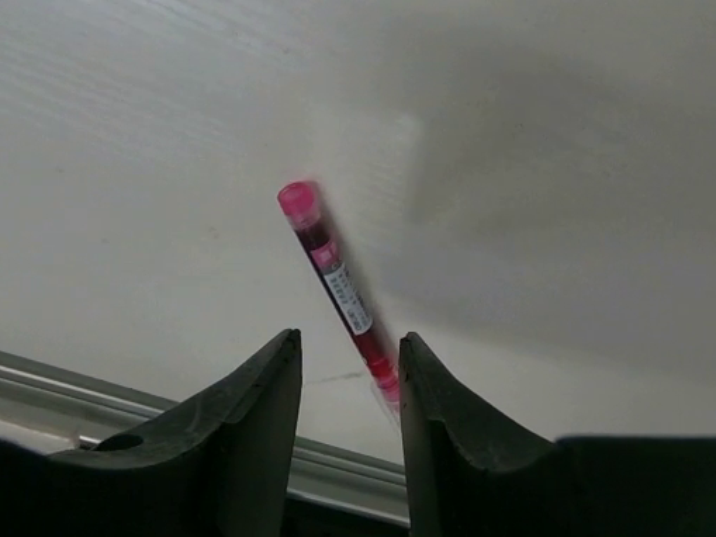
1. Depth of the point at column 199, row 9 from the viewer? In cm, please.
12.4
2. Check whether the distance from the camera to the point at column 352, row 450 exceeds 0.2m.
Yes.
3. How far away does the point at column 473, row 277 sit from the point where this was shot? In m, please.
0.174
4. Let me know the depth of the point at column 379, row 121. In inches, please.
5.5
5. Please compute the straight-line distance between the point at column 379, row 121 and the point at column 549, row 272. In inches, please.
2.8
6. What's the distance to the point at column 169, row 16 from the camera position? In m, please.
0.126
